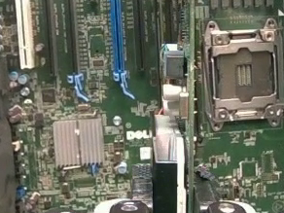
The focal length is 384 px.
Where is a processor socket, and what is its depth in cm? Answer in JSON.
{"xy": [241, 74], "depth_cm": 35.8}
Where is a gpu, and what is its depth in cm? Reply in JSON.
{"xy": [170, 195], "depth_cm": 12.6}
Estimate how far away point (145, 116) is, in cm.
35.8
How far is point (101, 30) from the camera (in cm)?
35.1
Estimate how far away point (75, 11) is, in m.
0.347
